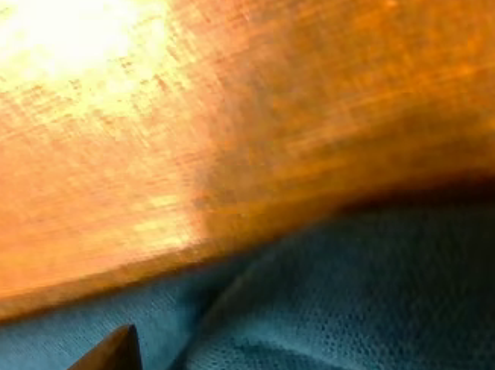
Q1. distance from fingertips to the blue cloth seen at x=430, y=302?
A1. Approx. 3.7 centimetres

